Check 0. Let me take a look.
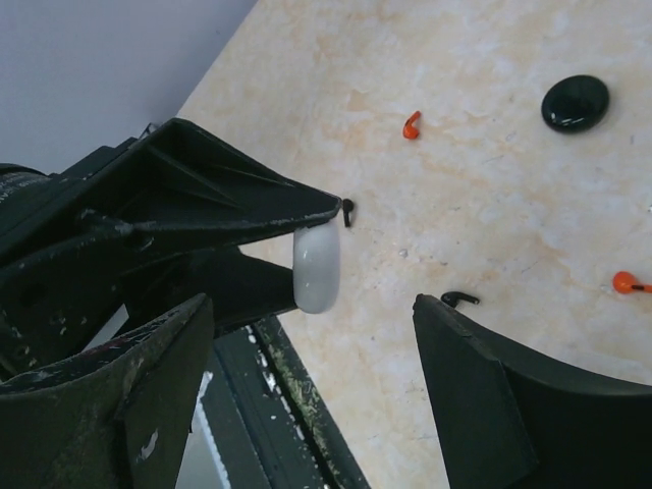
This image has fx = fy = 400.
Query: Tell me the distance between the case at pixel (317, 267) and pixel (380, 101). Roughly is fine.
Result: 35 centimetres
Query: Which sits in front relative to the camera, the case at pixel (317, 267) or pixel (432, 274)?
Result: the case at pixel (317, 267)
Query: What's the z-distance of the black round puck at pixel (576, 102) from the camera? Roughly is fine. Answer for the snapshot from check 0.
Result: 32 centimetres
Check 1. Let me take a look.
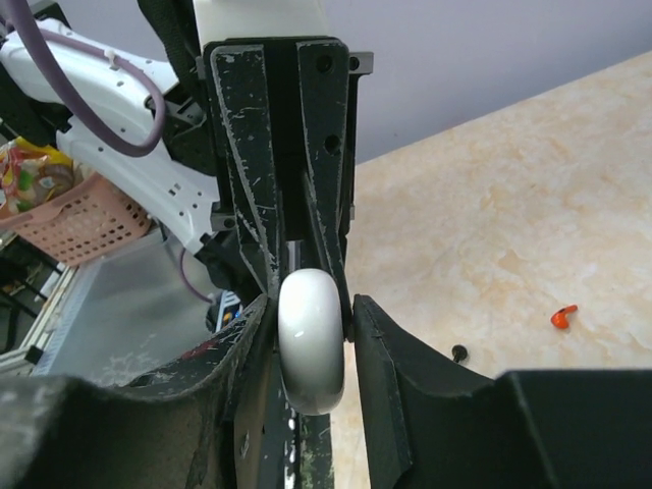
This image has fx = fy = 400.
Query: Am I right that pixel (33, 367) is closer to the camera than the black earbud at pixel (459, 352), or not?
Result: no
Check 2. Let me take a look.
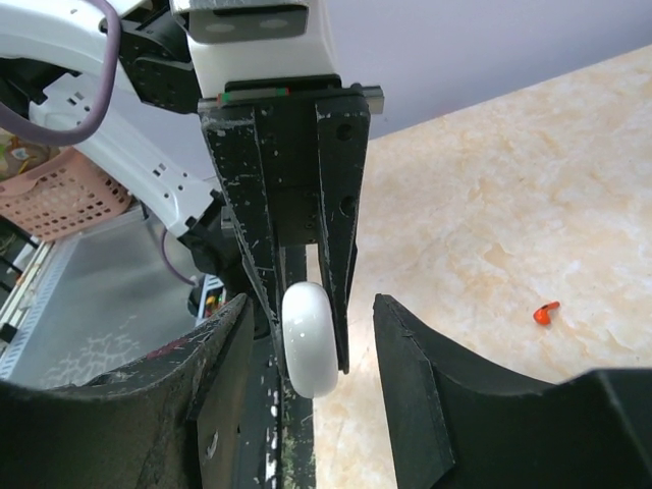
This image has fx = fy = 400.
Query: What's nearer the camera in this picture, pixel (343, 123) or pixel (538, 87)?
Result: pixel (343, 123)
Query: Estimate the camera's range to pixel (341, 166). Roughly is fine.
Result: 17 centimetres
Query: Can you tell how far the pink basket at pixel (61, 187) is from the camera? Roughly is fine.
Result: 77 centimetres
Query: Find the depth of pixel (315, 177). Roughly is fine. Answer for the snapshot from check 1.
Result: 17 centimetres
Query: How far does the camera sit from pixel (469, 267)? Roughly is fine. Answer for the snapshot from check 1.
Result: 49 centimetres
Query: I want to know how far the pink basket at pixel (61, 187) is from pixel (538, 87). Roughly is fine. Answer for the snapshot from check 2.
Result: 89 centimetres
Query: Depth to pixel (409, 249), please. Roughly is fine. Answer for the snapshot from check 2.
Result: 53 centimetres
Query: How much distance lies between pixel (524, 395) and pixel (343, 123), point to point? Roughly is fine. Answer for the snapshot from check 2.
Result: 13 centimetres
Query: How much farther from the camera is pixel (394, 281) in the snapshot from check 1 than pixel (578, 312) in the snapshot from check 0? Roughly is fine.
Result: 22 centimetres
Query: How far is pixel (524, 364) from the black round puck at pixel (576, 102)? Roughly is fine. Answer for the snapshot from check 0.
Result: 32 centimetres
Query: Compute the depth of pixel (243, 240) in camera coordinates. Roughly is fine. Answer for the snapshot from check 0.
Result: 15 centimetres
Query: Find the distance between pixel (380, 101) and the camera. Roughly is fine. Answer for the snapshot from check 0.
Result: 46 centimetres
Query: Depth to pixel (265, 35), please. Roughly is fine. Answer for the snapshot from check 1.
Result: 16 centimetres
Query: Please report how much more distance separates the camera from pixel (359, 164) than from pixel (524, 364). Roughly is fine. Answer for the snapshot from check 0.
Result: 37 centimetres
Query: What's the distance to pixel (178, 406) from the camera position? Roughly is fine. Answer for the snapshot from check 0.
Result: 11 centimetres
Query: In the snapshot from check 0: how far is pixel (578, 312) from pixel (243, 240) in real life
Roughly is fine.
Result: 28 centimetres
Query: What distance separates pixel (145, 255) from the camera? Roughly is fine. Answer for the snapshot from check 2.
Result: 72 centimetres
